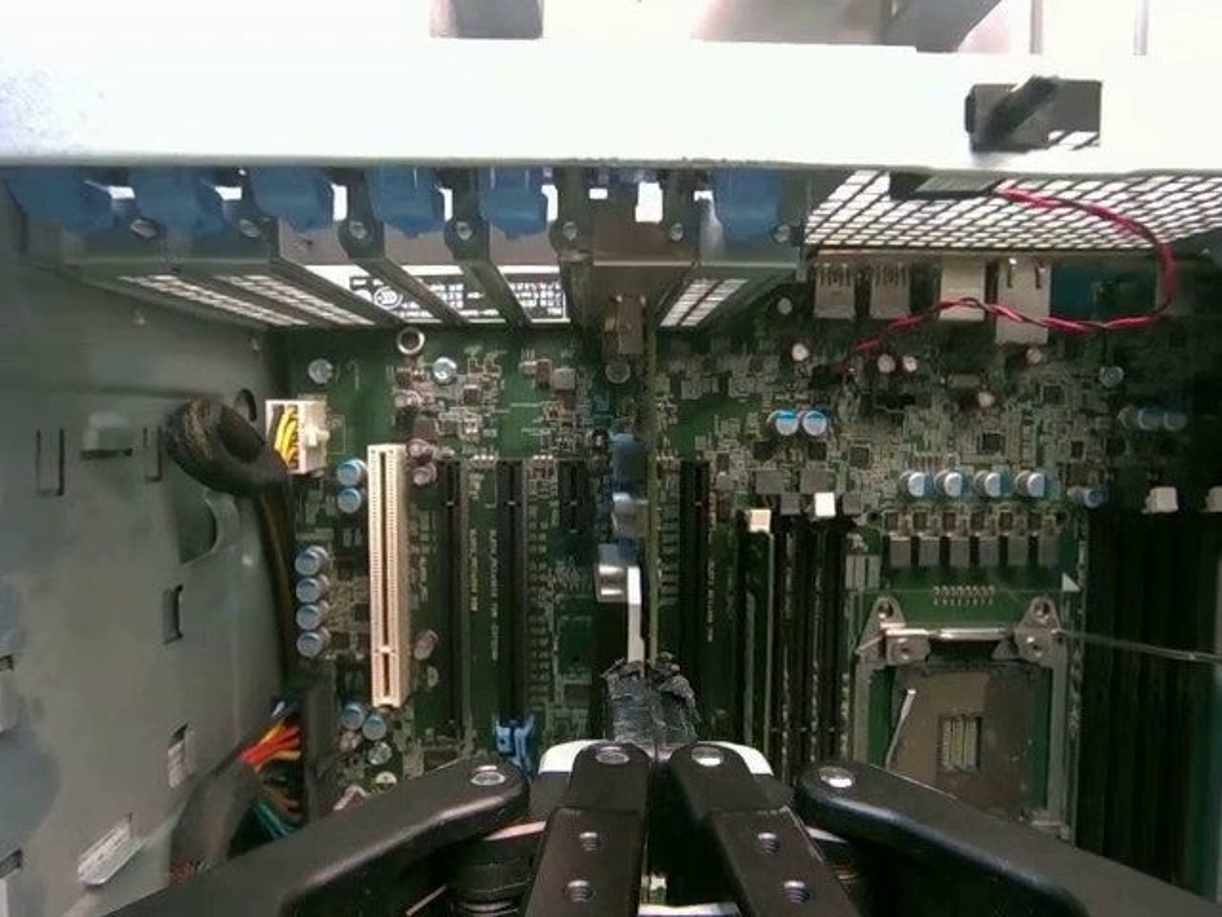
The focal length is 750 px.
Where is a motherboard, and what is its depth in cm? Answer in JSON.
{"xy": [778, 507], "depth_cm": 24.4}
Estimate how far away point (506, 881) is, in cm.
9.3
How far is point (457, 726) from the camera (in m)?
0.26
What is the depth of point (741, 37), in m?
0.27
